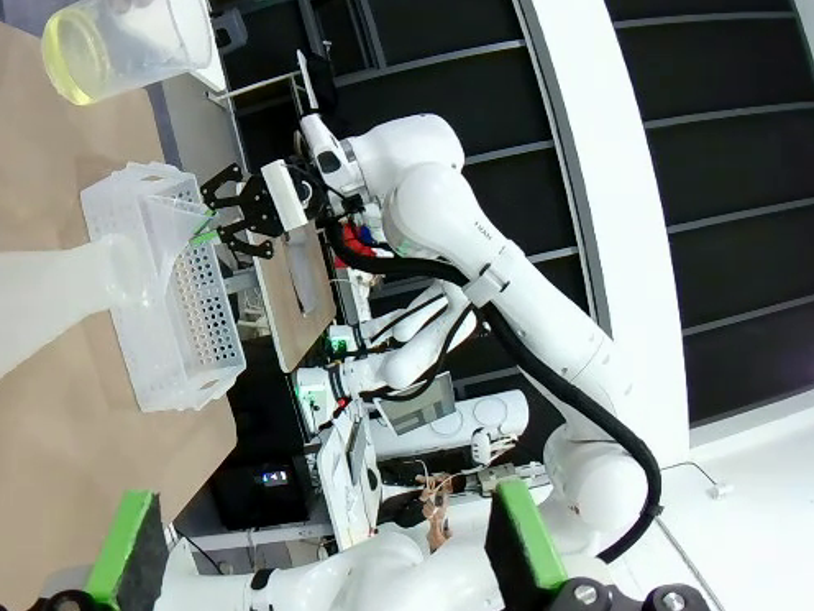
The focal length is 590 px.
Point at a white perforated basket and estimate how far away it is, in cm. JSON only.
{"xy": [179, 342], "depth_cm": 81.5}
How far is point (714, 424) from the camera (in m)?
4.364
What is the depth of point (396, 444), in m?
3.427
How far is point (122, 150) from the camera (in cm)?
75.5
